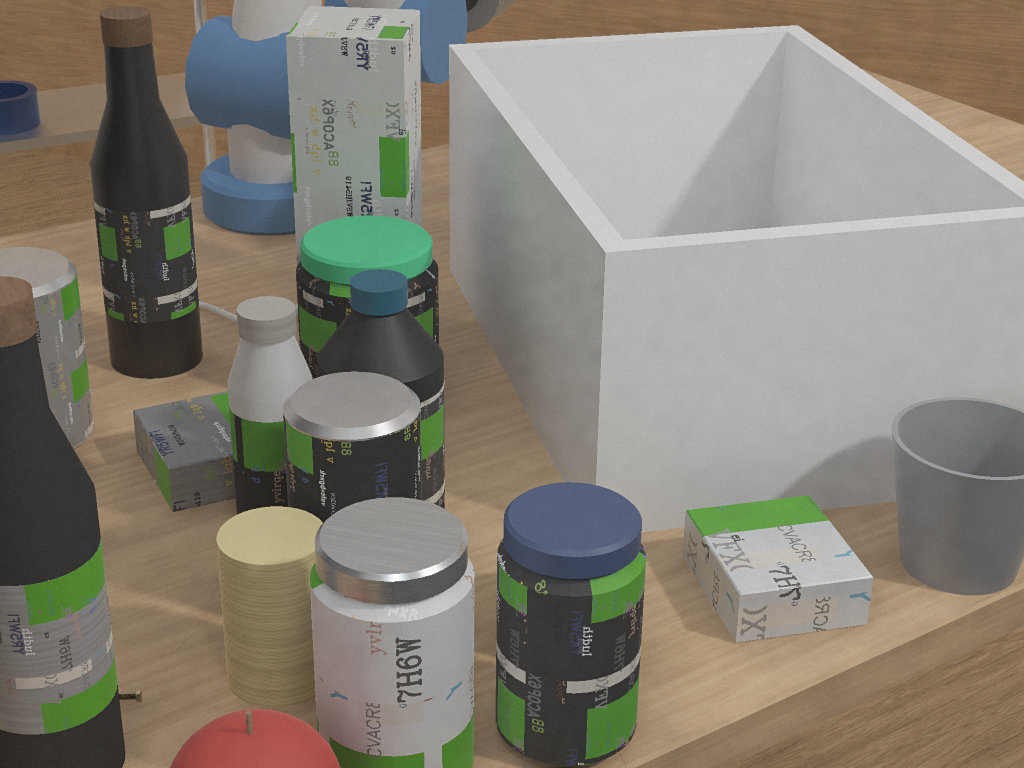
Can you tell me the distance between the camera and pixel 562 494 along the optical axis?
75.0 centimetres

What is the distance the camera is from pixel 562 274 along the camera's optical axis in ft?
3.099

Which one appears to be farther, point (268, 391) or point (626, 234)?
point (626, 234)

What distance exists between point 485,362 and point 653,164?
22.7cm

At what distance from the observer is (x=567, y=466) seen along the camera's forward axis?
0.976 meters

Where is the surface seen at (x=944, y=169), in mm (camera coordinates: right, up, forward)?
(258, 128, 1017)

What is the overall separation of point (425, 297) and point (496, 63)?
0.235 metres

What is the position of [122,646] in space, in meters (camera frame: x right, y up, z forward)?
(-0.193, -0.130, 0.841)

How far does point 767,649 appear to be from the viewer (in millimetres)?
846

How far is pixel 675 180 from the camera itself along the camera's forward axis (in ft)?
4.131

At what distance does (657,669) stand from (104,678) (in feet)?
0.872

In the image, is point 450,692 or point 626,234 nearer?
point 450,692

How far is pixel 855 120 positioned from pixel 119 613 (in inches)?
22.90

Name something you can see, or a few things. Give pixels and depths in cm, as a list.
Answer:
- bottle (143, 212): 104.6 cm

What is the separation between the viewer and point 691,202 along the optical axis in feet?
4.168

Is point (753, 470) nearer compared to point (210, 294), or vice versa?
point (753, 470)

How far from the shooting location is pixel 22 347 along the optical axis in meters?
0.659

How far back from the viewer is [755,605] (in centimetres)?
84.2
